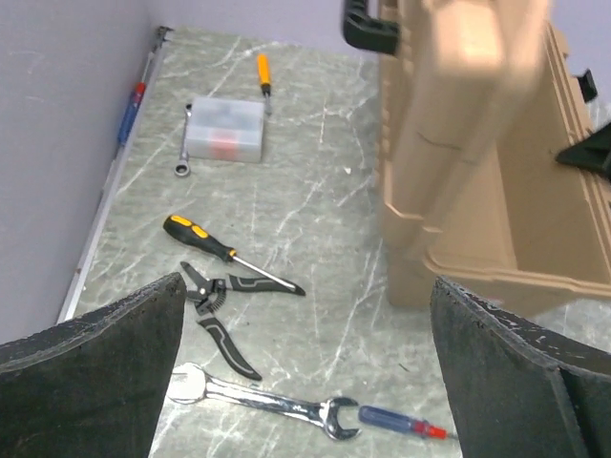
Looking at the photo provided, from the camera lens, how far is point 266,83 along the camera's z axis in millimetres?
697

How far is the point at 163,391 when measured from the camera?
5.09 inches

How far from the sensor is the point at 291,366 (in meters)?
0.50

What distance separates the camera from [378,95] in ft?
2.40

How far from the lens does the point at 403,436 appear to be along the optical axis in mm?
476

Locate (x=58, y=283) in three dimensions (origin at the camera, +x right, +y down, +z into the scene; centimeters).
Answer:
(-30.3, 6.8, 51.7)

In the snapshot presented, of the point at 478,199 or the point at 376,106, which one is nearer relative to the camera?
the point at 478,199

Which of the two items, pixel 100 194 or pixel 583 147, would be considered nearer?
pixel 583 147

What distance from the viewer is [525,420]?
76mm

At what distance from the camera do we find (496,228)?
0.58 m

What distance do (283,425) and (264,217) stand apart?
0.891ft

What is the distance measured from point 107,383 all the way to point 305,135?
0.61 m

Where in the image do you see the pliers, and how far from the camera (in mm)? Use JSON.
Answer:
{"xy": [225, 344], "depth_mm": 494}

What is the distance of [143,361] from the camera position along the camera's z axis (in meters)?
0.11

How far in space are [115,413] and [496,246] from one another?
22.28 inches

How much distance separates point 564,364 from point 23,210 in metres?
0.49

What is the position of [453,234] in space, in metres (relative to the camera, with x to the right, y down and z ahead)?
(0.213, 0.008, 0.580)

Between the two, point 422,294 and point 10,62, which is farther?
point 422,294
